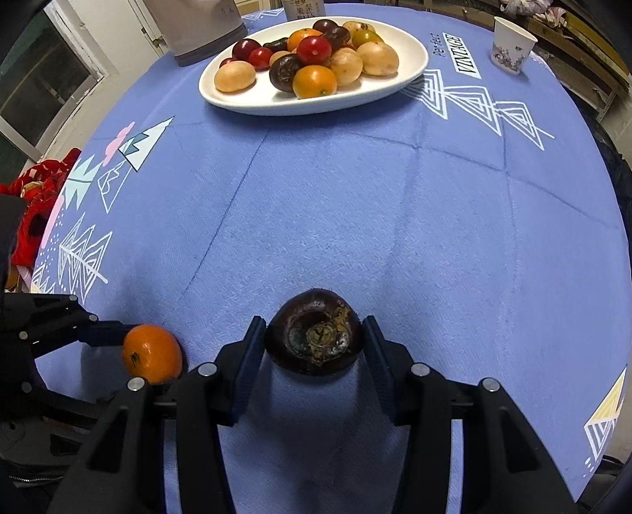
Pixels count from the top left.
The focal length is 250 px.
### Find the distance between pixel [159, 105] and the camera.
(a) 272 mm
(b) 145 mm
(a) 272 mm

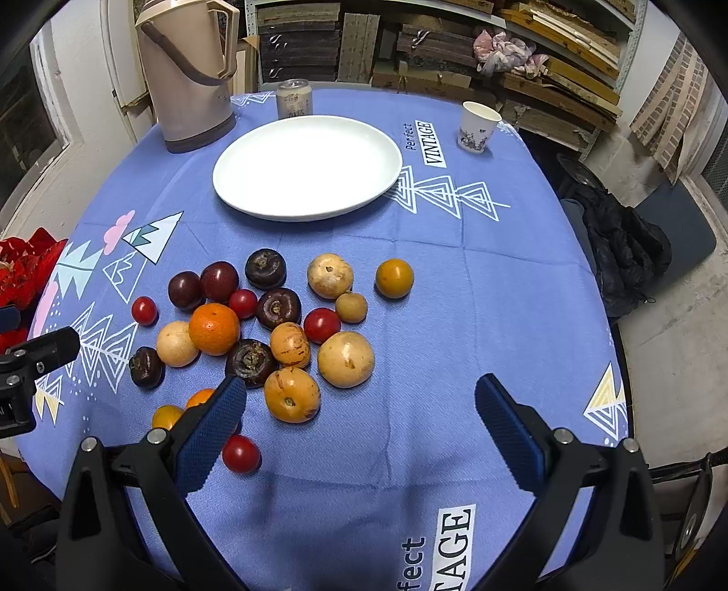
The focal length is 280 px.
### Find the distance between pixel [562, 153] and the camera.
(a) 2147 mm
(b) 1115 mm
(b) 1115 mm

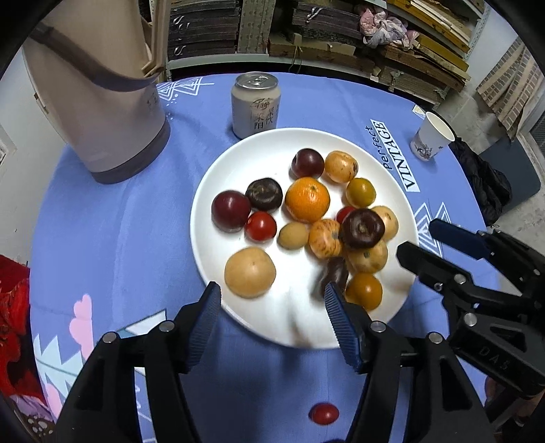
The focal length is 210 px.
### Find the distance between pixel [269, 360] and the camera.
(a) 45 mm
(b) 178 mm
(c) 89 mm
(b) 178 mm

